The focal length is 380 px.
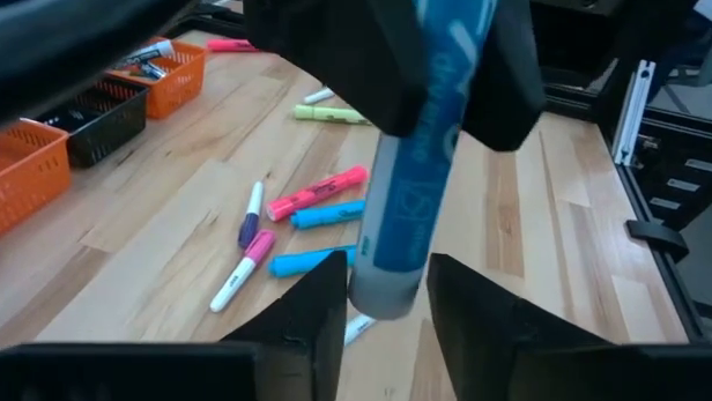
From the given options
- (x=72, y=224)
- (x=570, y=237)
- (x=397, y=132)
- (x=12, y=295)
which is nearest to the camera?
(x=397, y=132)

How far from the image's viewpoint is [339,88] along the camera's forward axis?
82mm

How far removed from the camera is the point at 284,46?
4.36 inches

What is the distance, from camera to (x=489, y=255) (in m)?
0.369

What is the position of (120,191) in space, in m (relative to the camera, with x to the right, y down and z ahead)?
(-0.235, -0.009, 0.371)

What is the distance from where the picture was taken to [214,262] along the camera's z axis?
32.4 cm

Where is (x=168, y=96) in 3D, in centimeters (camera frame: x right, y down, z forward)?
(-23.1, -12.8, 45.8)

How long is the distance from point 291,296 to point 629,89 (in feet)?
2.131

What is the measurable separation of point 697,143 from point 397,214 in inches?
28.61

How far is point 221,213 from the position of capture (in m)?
0.367

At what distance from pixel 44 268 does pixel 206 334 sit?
0.490ft

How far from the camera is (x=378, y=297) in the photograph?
0.308 ft

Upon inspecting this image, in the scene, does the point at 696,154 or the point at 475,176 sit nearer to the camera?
the point at 475,176

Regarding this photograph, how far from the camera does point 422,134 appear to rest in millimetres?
78

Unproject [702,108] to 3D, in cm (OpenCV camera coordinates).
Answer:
(207.0, -55.3, 221.9)

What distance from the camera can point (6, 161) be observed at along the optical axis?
37.1 centimetres

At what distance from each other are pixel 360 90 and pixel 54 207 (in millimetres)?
394

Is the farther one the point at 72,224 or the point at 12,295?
the point at 72,224

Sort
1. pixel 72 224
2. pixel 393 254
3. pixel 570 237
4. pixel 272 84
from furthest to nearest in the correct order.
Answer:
1. pixel 272 84
2. pixel 570 237
3. pixel 72 224
4. pixel 393 254

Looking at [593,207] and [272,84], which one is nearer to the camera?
[593,207]

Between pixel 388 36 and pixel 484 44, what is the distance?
0.069 feet

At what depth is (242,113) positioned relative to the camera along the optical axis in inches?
19.67

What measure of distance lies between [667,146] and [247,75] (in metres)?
0.676
